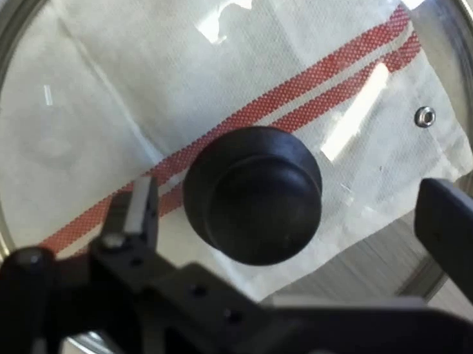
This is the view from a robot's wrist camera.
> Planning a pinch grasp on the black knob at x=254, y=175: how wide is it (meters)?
0.058m
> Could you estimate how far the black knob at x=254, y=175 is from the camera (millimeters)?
176mm
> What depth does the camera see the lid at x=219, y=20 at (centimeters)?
21.4cm
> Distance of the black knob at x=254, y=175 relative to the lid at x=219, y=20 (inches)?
3.1in
